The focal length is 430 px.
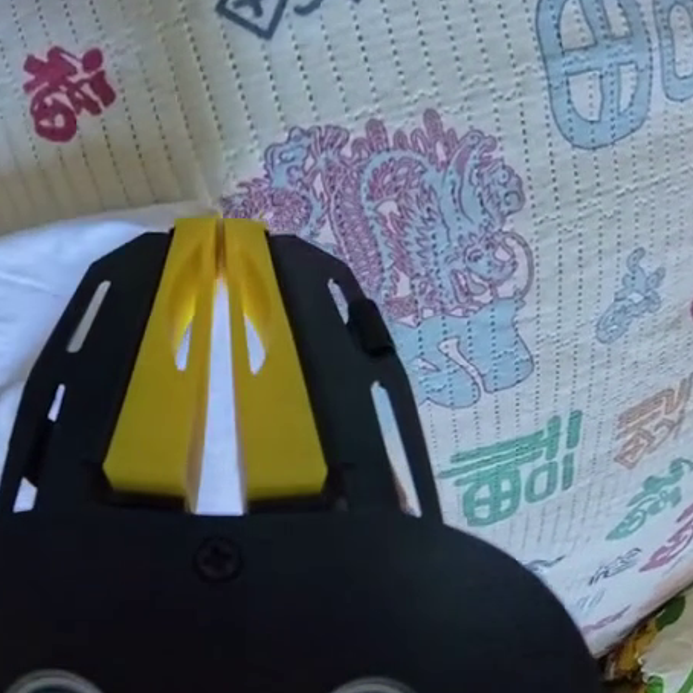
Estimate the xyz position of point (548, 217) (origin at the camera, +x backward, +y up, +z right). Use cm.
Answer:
(-18.2, 5.1, 9.3)

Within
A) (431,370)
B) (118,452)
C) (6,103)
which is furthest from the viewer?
(431,370)

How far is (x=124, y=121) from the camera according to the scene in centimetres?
13.7

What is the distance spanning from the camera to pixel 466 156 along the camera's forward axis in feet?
0.535

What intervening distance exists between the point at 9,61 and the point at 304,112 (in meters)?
0.133

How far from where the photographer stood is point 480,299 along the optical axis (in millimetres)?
198

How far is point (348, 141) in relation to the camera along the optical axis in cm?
15.3

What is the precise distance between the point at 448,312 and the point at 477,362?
0.114 feet

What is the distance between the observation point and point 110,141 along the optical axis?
0.460 feet

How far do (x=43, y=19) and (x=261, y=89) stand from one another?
100 millimetres

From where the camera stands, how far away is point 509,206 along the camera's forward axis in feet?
0.581

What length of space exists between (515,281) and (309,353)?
0.476ft

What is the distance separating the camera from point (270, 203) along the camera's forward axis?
16.2 centimetres

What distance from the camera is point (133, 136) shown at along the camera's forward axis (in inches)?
5.55

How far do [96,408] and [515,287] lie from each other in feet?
0.599

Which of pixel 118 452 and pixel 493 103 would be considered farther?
pixel 493 103

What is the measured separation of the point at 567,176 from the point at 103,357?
0.628 ft

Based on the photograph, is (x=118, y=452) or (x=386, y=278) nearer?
(x=118, y=452)

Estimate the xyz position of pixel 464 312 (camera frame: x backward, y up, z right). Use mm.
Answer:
(-200, 14, 55)

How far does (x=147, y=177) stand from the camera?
0.493 feet

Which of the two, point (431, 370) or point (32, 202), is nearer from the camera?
point (32, 202)

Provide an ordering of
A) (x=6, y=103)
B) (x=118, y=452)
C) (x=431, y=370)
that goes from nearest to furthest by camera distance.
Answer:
(x=118, y=452), (x=6, y=103), (x=431, y=370)

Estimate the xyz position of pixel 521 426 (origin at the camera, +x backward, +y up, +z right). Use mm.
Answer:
(-245, -48, 100)
